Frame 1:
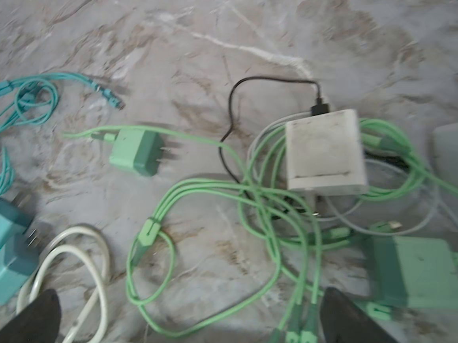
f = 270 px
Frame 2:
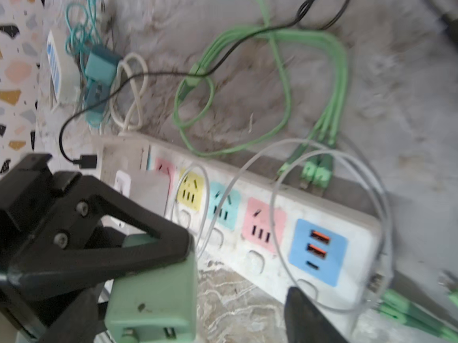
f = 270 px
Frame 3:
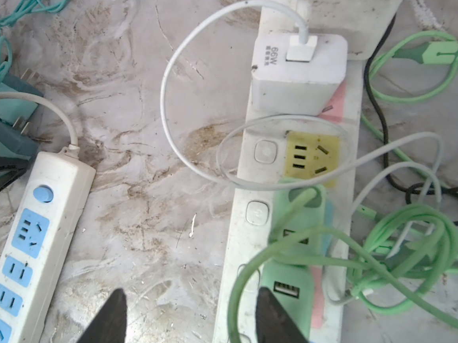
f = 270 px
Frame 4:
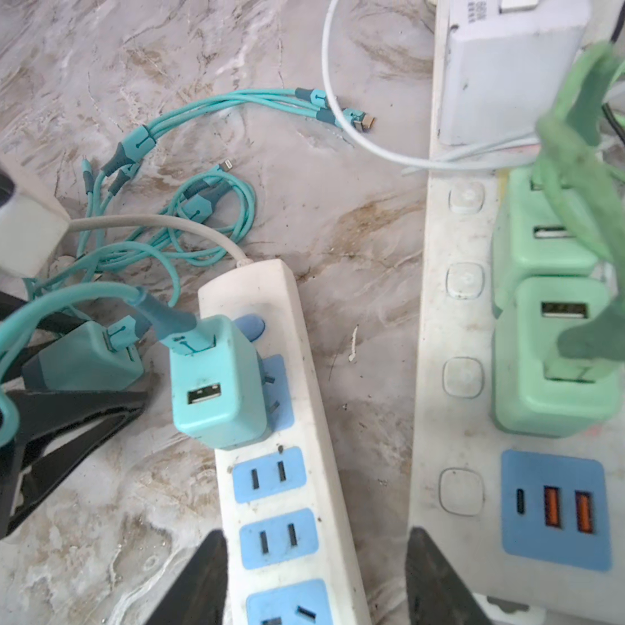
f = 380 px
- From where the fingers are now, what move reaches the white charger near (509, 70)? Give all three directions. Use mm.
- Right 77 mm, up 109 mm, forward 120 mm
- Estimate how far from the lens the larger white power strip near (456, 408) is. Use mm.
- 153 mm
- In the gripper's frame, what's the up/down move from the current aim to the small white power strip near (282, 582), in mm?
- Down 63 mm
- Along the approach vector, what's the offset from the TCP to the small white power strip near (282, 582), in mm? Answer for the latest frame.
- 32 mm
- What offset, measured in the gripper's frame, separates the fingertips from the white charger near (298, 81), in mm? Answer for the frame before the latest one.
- Right 58 mm, up 55 mm, forward 86 mm
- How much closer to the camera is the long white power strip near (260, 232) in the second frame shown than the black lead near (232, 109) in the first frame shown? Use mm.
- 76 mm
